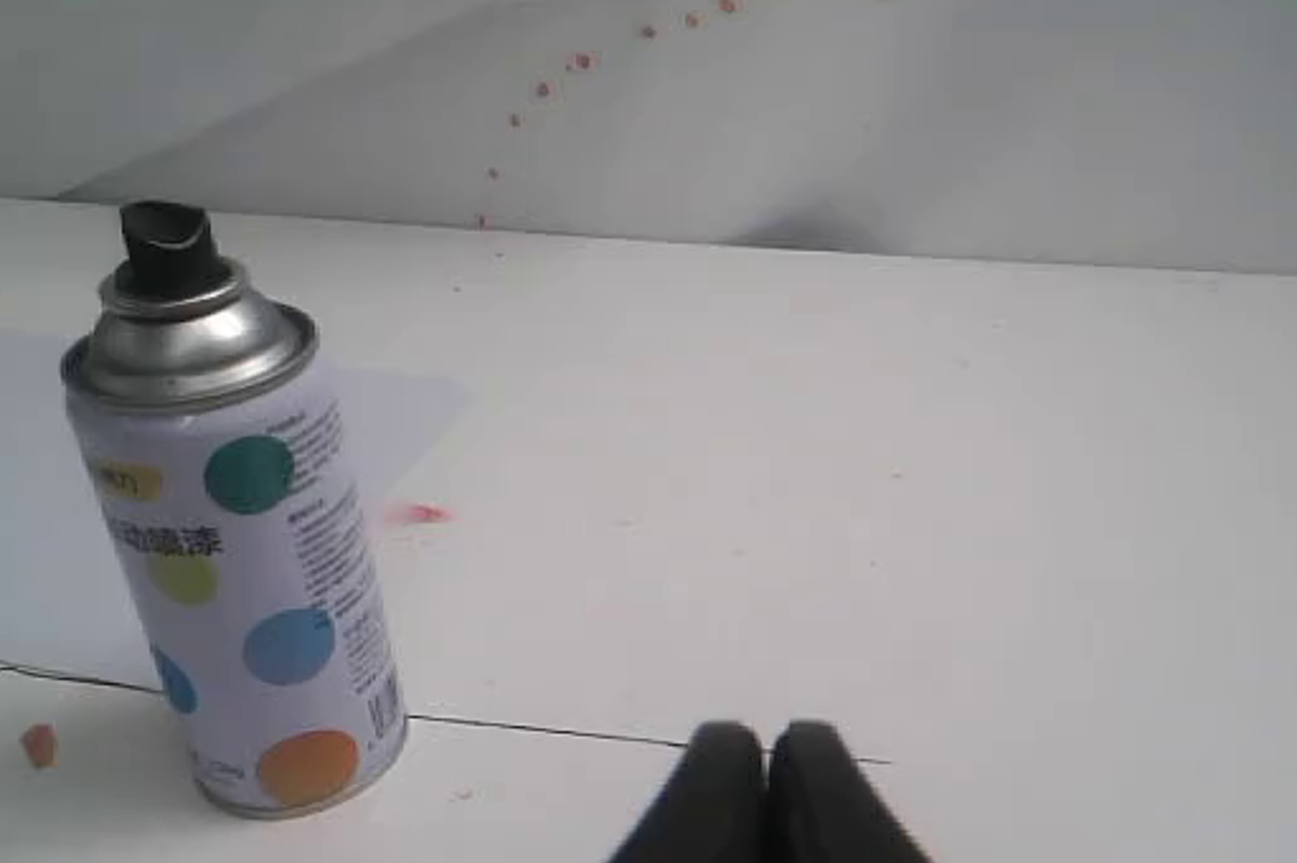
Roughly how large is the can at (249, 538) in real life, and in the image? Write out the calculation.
True size ≈ 17.0 cm
Opposite edges: (132, 205), (342, 801)
Size in the image = √((342 - 132)² + (801 - 205)²) = 632 px
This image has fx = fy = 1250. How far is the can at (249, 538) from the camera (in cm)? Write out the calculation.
Distance = focal length × true size / size in the image = 1250 × 17.0 / 632 = 33.6 cm
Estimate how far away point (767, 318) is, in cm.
64.3
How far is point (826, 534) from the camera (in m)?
0.479
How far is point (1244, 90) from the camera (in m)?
0.629
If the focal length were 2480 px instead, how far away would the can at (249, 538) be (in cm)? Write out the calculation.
Distance = focal length × true size / size in the image = 2480 × 17.0 / 632 = 66.7 cm
